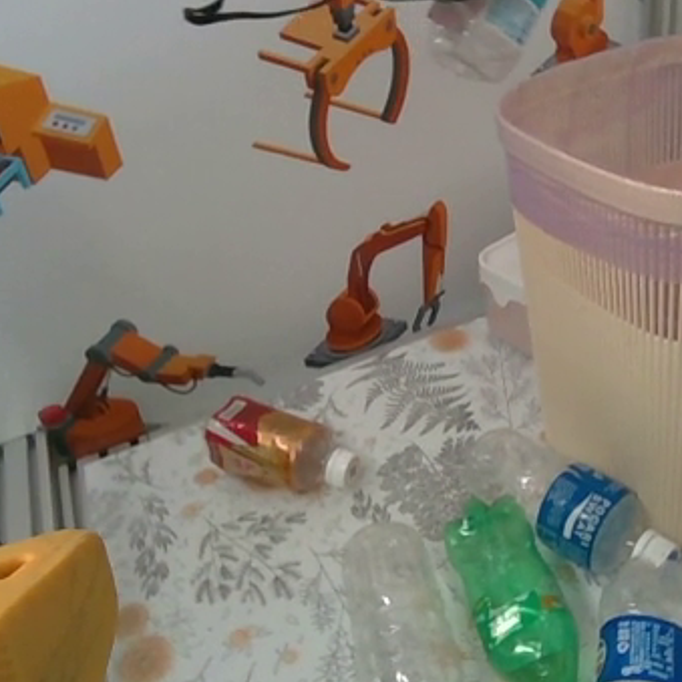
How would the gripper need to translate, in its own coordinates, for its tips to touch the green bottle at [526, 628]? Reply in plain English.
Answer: To land the fingertips on the green bottle at [526, 628], translate the gripper 2.7 inches to the right, 13.2 inches down and 10.7 inches forward.
